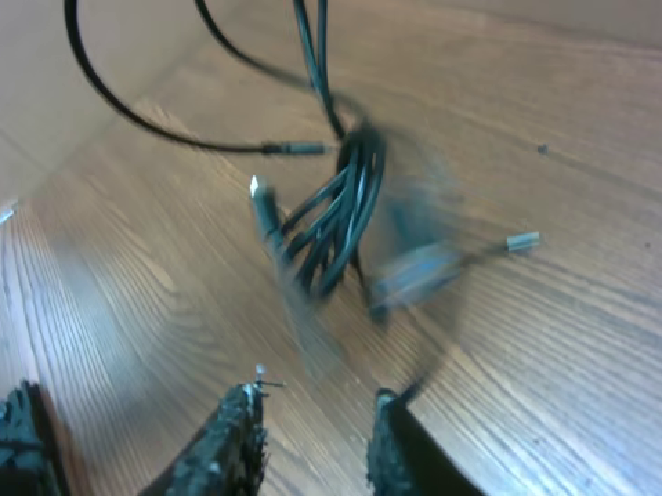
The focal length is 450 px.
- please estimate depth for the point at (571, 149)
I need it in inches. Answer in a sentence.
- It's roughly 17.4 inches from the lens.
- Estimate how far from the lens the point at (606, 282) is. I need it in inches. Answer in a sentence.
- It's 14.4 inches away.
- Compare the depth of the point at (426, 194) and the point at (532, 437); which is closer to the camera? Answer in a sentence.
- The point at (532, 437) is the nearer one.
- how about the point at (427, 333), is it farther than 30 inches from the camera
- no
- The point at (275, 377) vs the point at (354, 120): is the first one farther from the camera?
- no
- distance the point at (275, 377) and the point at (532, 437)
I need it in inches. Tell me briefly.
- Approximately 8.9 inches.
